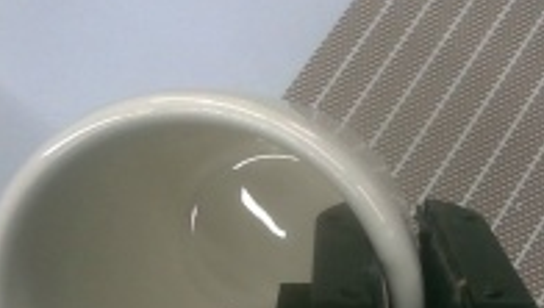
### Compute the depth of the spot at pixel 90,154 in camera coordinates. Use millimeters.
Estimated at 102 mm.

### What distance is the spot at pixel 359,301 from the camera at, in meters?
That's 0.076 m.

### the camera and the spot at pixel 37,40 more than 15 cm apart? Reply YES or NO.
YES

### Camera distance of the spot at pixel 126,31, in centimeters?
Roughly 24.7 cm.

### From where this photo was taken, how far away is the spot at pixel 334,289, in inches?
Its depth is about 3.1 in.

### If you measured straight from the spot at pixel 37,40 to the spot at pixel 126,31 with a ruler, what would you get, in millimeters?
Straight line: 36 mm.

